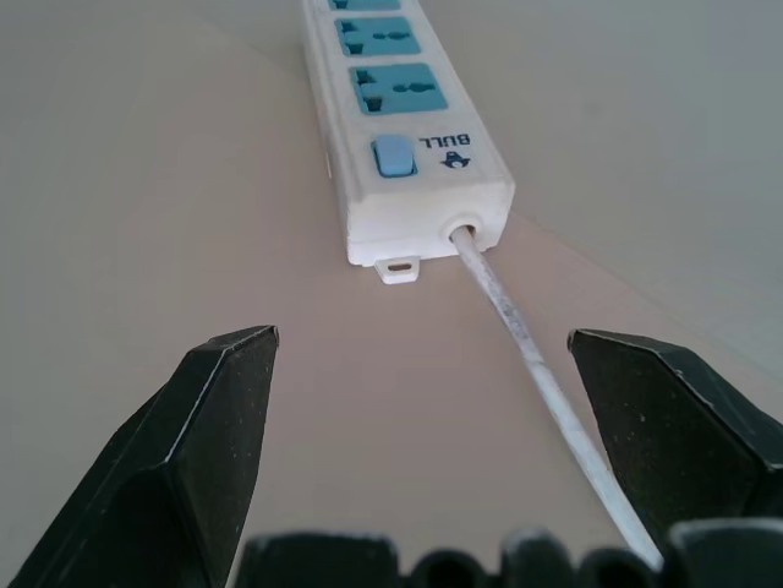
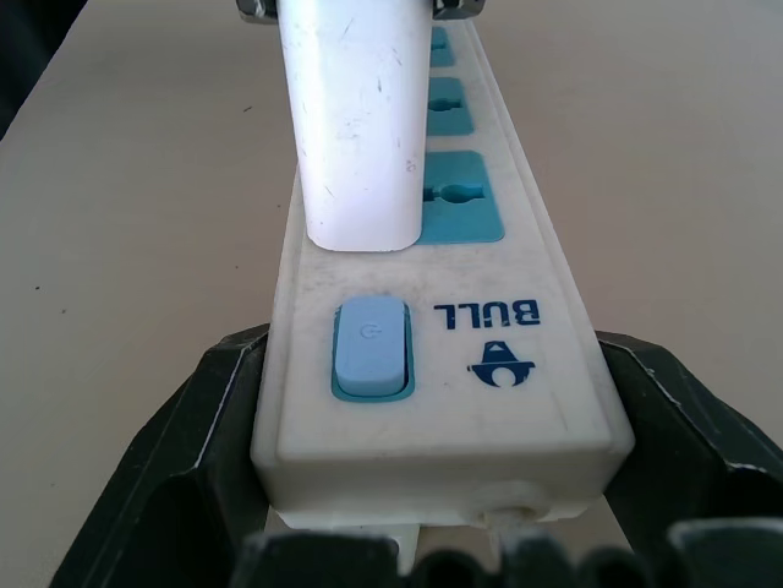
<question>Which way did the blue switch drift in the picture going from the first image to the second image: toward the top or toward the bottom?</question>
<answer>Toward the bottom</answer>
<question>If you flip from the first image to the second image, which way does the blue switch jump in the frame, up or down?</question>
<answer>Down</answer>
